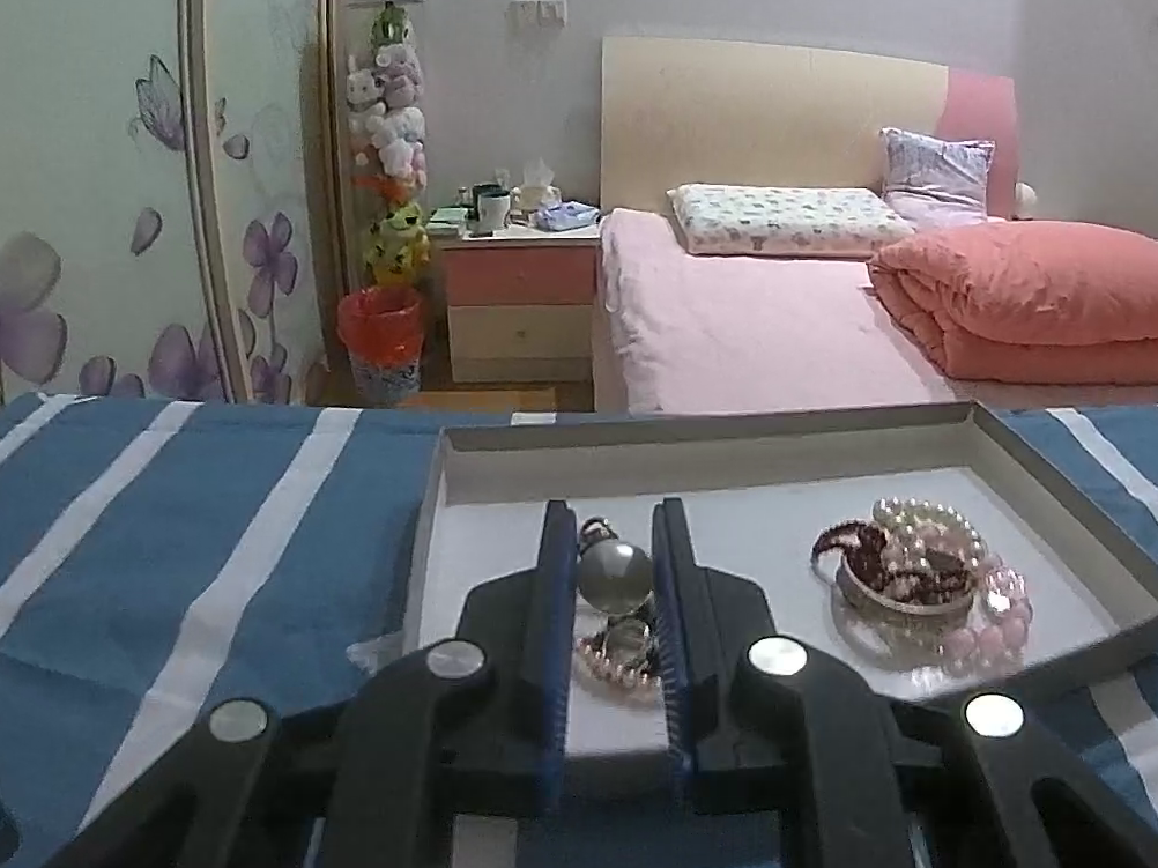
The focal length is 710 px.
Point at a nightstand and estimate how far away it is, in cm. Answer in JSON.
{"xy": [517, 287], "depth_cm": 202.1}
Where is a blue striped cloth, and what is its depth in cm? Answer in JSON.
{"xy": [106, 568], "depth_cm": 28.3}
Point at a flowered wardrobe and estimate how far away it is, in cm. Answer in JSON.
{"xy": [61, 229], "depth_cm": 88.4}
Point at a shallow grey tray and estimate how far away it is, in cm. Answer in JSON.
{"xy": [762, 484], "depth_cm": 38.4}
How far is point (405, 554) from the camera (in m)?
0.323
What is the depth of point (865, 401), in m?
1.154
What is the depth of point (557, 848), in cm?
18.5
